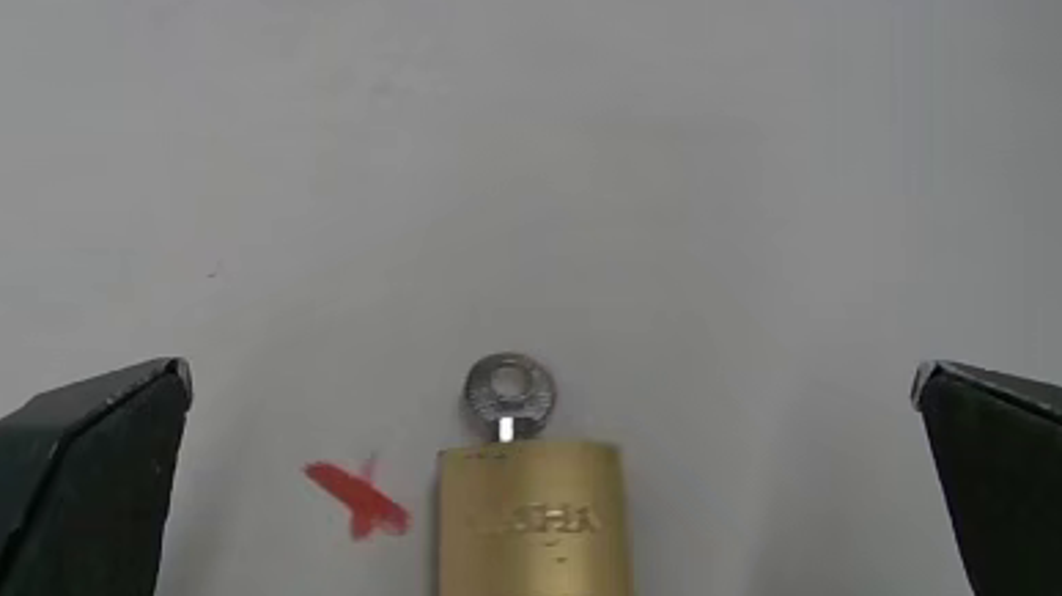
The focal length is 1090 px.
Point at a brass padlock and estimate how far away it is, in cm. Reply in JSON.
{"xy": [533, 512], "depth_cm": 12.8}
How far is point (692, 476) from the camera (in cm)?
13.5
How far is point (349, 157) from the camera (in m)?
0.169
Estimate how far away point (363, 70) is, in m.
0.179
